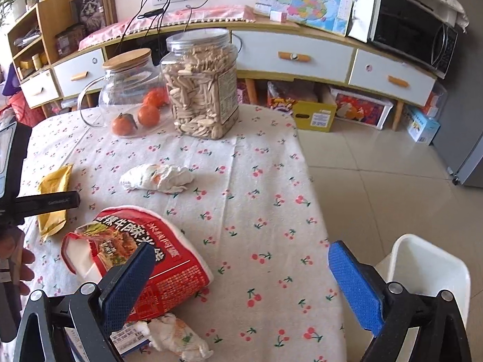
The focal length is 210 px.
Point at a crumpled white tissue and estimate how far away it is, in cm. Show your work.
Position in the image: (156, 177)
Edges: (156, 191), (158, 163)
Size in pixels = sqrt((158 - 156)**2 + (191 - 163)**2) = 28 px
Actual size ~ 3.2 cm
Depth = focal length * actual size / size in pixels = 210 * 3.2 / 28 = 24.0 cm
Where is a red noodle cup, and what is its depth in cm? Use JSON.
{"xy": [175, 275], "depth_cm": 14.7}
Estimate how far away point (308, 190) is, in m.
0.26
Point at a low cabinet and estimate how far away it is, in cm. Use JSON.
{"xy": [292, 59], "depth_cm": 69.0}
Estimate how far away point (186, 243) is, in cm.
17.7
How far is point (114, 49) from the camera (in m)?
0.67
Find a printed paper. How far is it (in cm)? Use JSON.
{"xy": [129, 335], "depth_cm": 12.4}
